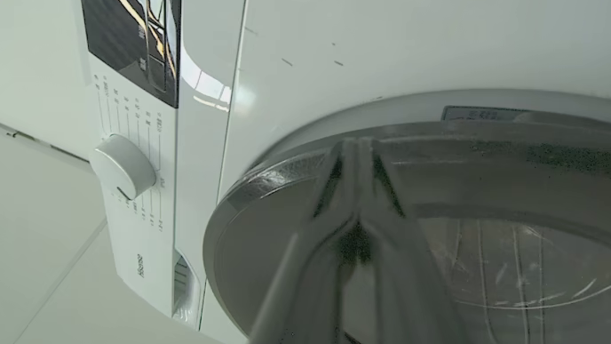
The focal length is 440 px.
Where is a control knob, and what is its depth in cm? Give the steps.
Position in the image: (124, 167)
Endpoints: (103, 141), (141, 194)
Size in pixels = sqrt((141 - 103)^2 + (194 - 141)^2) = 65 px
Real size ≈ 5.4 cm
Distance = focal length * real size / size in pixels = 440 * 5.4 / 65 = 36.6 cm
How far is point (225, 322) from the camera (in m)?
0.501
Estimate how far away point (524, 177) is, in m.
0.224
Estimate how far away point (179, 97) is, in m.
0.309
